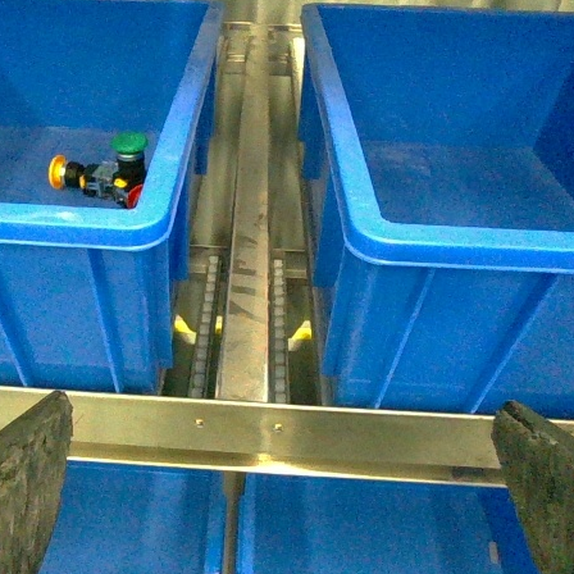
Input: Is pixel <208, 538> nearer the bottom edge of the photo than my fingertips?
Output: yes
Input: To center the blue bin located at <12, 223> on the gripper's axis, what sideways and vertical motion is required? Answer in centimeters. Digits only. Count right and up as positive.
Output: -11.7, -2.5
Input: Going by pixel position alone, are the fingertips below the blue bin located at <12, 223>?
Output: yes
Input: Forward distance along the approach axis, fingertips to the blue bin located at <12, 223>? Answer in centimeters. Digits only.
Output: 16.0
